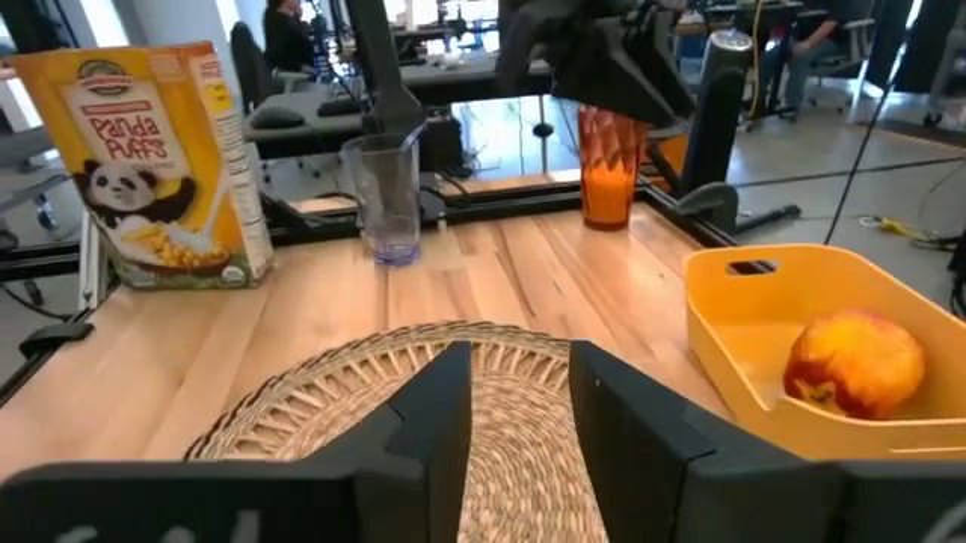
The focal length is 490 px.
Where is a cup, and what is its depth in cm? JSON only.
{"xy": [381, 157], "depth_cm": 53.8}
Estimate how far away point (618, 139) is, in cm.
60.1
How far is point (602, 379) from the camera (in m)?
0.085
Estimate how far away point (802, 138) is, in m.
3.874
